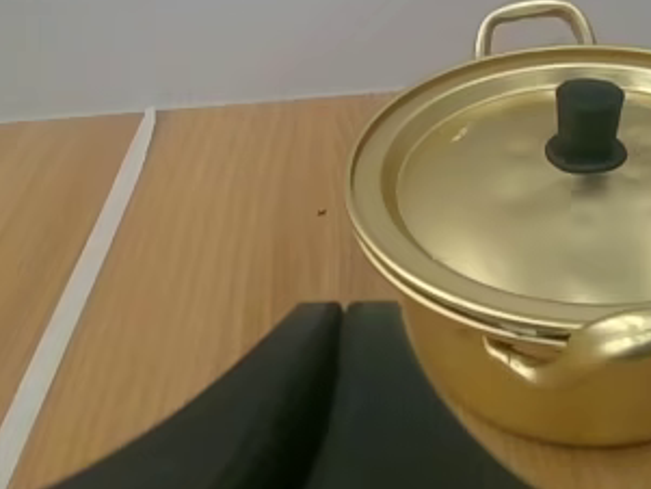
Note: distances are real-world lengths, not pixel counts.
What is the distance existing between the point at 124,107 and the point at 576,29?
0.931ft

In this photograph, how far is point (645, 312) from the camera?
206 mm

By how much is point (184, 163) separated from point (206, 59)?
70mm

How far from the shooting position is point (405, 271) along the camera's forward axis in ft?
0.848

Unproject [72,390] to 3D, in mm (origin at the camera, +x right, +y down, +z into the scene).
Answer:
(-95, 54, 344)

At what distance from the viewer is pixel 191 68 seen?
0.503 metres

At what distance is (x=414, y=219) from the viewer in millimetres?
284

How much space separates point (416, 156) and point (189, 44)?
22.8cm

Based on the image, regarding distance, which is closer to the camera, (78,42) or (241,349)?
(241,349)

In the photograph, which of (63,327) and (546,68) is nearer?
(546,68)

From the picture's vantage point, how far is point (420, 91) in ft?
1.116

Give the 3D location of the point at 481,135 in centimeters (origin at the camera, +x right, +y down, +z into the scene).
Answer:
(5.9, -4.1, 31.3)

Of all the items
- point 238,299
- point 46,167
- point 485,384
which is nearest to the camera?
point 485,384

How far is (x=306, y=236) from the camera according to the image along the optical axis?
1.319 ft

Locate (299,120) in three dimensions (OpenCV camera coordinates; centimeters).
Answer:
(-1.4, -7.3, 49.4)

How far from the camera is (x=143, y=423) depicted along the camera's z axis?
0.324m

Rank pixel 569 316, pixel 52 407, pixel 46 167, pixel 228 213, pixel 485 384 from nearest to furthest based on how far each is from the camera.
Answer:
1. pixel 569 316
2. pixel 485 384
3. pixel 52 407
4. pixel 228 213
5. pixel 46 167

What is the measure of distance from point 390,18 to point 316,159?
0.313 ft

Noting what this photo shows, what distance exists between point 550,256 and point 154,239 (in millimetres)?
220

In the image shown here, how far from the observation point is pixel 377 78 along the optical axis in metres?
0.500

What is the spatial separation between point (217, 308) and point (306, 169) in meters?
0.108

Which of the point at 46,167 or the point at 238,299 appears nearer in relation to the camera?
the point at 238,299

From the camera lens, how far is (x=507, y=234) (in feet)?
0.869
